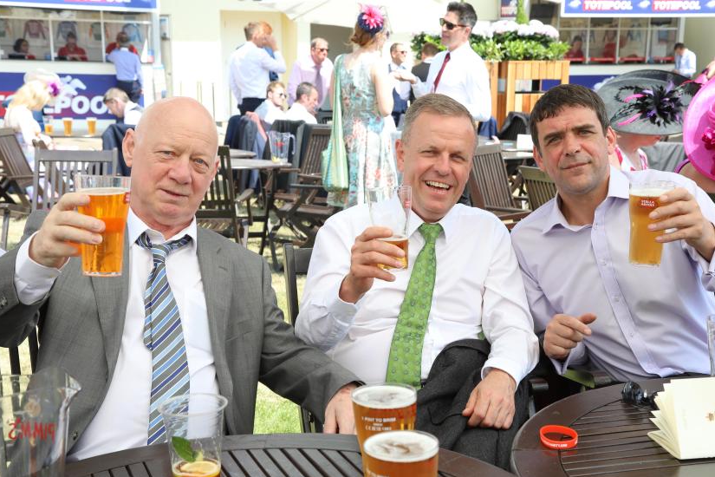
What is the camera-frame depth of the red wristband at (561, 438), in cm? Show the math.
Edge pixels: (539, 437), (578, 437)
Real size across the view ≈ 8.8 cm
Size in pixels = 578 - 539 = 39 px
Focal length ≈ 820 px
Distance = focal length * real size / size in pixels = 820 * 8.8 / 39 = 185.0 cm
